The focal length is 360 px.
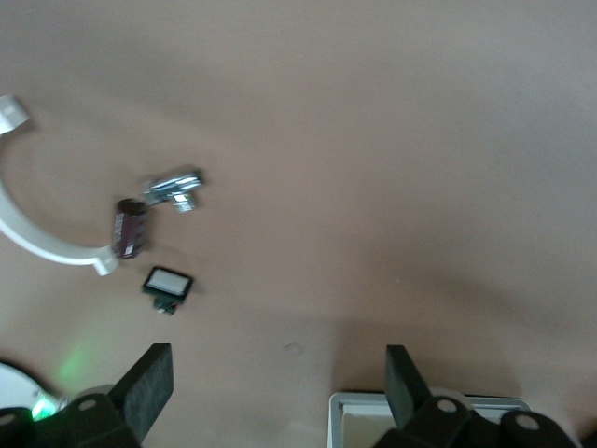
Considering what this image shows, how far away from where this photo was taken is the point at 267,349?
19.62 inches

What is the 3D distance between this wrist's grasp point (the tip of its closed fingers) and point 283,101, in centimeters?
23.0

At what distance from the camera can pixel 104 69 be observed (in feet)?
1.024

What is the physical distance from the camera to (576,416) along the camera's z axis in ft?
1.731

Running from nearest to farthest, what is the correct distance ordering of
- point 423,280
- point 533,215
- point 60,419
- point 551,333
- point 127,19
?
1. point 60,419
2. point 127,19
3. point 533,215
4. point 423,280
5. point 551,333

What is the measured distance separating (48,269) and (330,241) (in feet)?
1.156

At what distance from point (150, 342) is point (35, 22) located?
15.43 inches

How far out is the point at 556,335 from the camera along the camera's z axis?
44.5cm

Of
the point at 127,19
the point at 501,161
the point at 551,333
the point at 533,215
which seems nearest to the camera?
the point at 127,19

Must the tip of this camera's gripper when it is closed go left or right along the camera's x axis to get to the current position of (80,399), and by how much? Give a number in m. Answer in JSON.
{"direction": "left", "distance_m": 0.056}

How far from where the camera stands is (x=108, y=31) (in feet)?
0.969

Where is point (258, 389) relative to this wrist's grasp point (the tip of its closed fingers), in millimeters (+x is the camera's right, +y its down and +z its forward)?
(-55, 185, 386)

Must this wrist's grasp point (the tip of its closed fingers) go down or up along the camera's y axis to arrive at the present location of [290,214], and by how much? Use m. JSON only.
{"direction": "up", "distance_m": 0.077}

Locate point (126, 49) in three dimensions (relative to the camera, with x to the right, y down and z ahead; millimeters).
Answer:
(-148, -151, 302)

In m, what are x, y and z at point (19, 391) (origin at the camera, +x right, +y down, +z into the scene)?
(-0.433, 0.251, 0.551)

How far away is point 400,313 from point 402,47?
0.296 metres

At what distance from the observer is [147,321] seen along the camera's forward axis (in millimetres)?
485

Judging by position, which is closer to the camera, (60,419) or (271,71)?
(60,419)

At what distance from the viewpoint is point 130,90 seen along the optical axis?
12.60 inches

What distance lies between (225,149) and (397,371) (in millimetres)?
272

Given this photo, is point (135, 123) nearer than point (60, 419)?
No

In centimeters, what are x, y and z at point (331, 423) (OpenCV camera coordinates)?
(4.1, 26.7, 49.2)

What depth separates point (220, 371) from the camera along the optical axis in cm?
53.4

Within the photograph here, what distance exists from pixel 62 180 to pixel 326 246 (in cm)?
28.7

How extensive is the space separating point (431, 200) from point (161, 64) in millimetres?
277

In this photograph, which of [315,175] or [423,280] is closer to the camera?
[315,175]

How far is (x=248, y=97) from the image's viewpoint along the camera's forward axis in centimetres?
31.7
